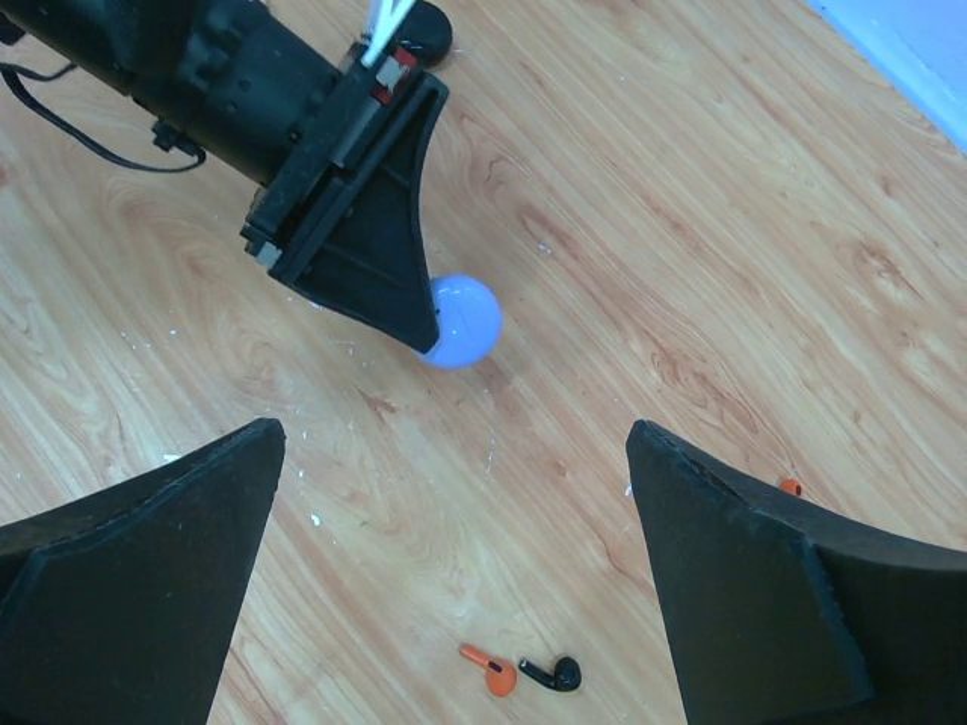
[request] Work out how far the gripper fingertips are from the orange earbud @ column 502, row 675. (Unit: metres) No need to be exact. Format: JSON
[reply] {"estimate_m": 0.21}
